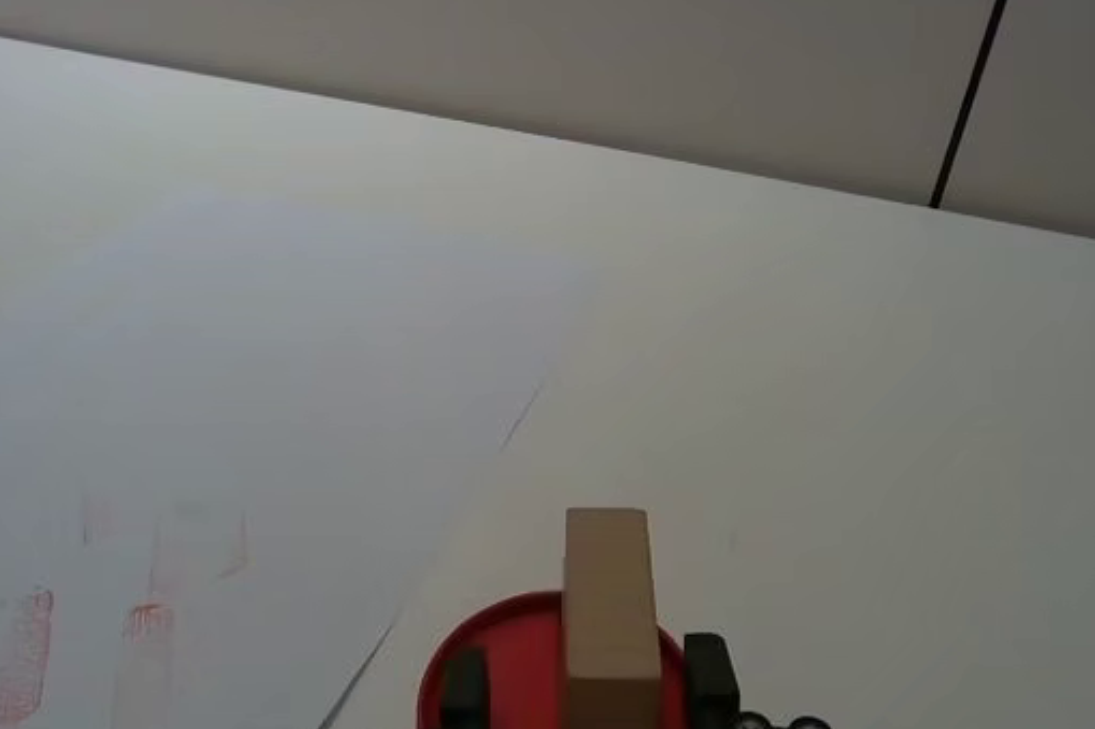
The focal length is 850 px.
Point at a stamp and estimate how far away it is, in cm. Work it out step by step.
Location: (609, 631)
Edges: (564, 635), (657, 635)
Span in the image = 657 − 564 = 93 px
Real span ≈ 1.9 cm
Distance = focal length × real span ÷ span in the image = 850 × 1.9 ÷ 93 = 17.4 cm
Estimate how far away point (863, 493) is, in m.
0.26
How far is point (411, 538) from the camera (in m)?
0.24
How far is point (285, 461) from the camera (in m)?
0.26
